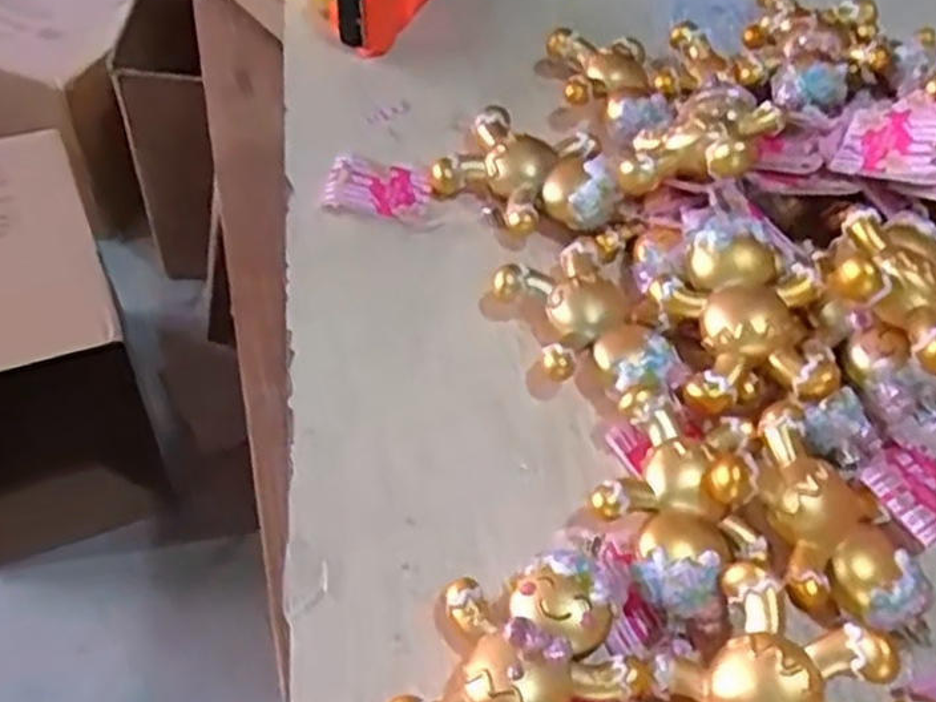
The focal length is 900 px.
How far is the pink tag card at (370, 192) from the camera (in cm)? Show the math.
Edge pixels: (324, 182), (433, 200)
Real size ≈ 6.4 cm
Size in the image = √((433 − 324)² + (200 − 182)²) = 110 px
Distance = focal length × real size / size in the image = 900 × 6.4 / 110 = 52.4 cm
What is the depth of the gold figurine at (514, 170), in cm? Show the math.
Edge pixels: (436, 161), (617, 215)
Real size ≈ 11.0 cm
Size in the image = √((617 − 436)² + (215 − 161)²) = 189 px
Distance = focal length × real size / size in the image = 900 × 11.0 / 189 = 52.4 cm
